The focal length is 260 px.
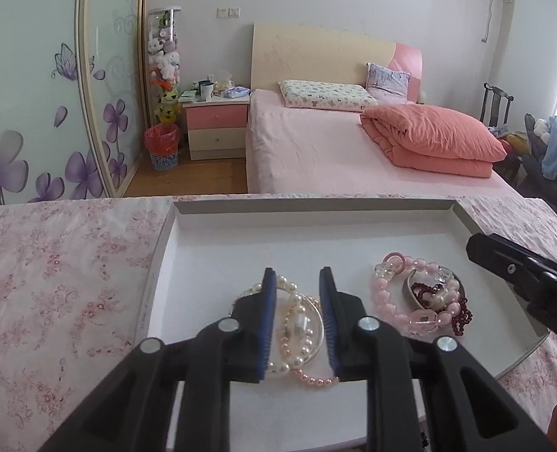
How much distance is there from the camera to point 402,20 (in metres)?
1.492

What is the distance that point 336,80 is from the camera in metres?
1.785

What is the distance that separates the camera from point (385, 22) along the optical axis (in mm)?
1512

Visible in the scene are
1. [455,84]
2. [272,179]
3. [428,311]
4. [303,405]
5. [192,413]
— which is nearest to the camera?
[192,413]

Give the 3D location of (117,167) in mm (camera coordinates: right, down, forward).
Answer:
(-1048, -362, 1406)

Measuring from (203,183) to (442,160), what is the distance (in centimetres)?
139.0

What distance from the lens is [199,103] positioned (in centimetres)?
155.0

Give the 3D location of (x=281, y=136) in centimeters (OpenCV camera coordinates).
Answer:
(0.8, -42.4, 117.9)

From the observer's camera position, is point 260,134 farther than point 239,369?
Yes

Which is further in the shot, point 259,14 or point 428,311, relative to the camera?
point 259,14

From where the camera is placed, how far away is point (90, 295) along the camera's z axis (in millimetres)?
182

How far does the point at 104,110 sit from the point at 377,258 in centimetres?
159.3

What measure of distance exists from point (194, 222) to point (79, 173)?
123.3 centimetres

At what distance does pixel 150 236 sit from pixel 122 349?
122mm

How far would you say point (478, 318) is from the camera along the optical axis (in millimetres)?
178

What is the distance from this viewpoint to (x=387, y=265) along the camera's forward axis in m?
0.215

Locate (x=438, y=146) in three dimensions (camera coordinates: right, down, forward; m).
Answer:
(0.688, -0.339, 0.930)

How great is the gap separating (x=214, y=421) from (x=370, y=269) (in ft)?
0.682

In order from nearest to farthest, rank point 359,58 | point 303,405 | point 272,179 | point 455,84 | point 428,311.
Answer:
point 303,405
point 428,311
point 272,179
point 359,58
point 455,84

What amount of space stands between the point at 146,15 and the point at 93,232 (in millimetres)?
2015

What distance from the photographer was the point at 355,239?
253 mm

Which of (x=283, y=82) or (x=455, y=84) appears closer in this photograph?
(x=283, y=82)

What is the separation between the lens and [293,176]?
924mm
